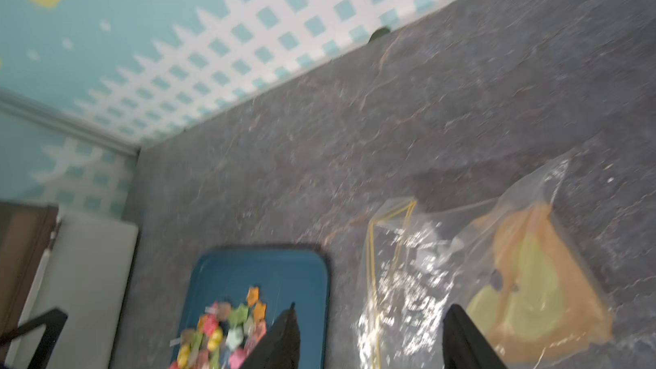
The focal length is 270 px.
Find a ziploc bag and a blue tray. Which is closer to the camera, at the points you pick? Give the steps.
Ziploc bag: pixel (488, 256), depth ≈ 27.8 cm
Blue tray: pixel (288, 273), depth ≈ 37.6 cm
Depths: 27.8 < 37.6
Closer: ziploc bag
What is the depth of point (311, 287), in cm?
35.3
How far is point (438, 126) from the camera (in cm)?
35.2
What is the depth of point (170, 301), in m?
0.477
